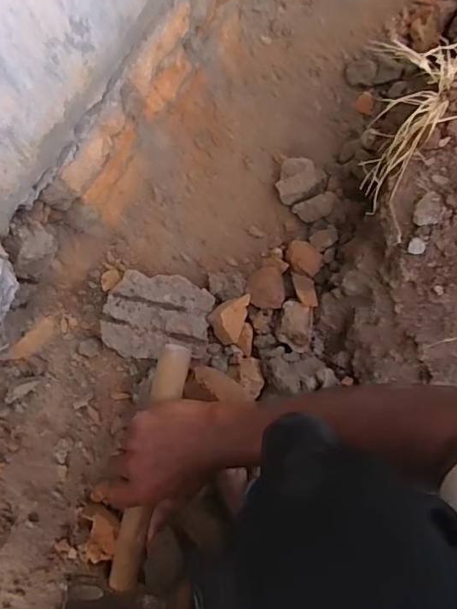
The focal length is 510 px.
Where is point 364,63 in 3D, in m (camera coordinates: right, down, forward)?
(0.201, -0.355, 0.757)

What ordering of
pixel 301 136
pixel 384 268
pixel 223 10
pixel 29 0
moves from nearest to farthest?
pixel 29 0
pixel 384 268
pixel 223 10
pixel 301 136

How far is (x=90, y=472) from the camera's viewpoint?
0.73 meters

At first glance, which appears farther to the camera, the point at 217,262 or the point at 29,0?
the point at 217,262

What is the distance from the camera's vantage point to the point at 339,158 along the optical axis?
0.77m

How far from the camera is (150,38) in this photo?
0.57 m

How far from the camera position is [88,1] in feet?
1.42

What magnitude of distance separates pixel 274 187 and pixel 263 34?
9.31 inches

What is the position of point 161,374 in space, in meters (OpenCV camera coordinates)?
(-0.068, 0.071, 0.522)

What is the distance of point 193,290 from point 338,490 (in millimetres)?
473

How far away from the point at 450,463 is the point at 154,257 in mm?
523

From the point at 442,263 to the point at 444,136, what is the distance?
5.56 inches

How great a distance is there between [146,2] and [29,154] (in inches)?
7.75

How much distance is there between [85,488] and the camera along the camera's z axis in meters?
0.72

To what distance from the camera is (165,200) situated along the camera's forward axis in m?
0.75

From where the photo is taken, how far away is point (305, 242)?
2.344 ft

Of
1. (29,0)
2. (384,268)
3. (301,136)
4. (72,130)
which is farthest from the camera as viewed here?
(301,136)

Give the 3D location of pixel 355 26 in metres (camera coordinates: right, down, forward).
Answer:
(0.197, -0.430, 0.794)

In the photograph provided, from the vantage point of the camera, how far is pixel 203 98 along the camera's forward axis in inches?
29.92

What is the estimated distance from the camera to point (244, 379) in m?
0.70

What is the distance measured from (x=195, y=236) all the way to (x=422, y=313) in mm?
344

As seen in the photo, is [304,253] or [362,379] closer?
[362,379]

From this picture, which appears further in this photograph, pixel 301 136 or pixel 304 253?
pixel 301 136
